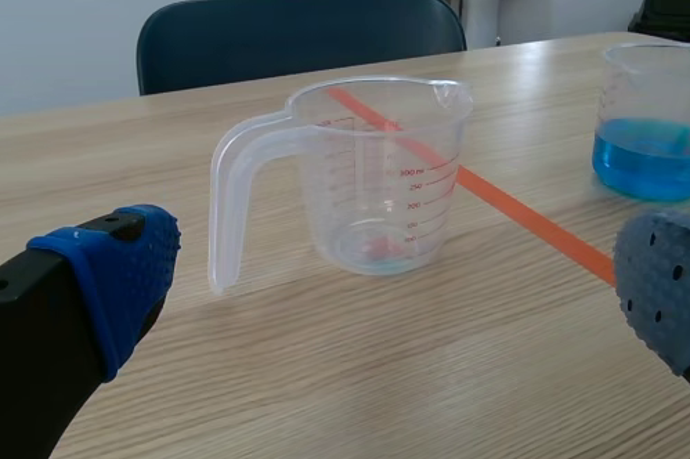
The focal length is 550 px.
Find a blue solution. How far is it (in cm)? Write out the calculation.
Pixel: (649, 159)
Edges: (652, 200), (662, 120)
Size in pixels = sqrt((662 - 652)^2 + (200 - 120)^2) = 81 px
Real size: about 5.3 cm
Distance = focal length * real size / size in pixels = 550 * 5.3 / 81 = 36.0 cm
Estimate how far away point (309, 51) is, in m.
0.729
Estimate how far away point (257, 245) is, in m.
0.327
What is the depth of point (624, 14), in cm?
227.7
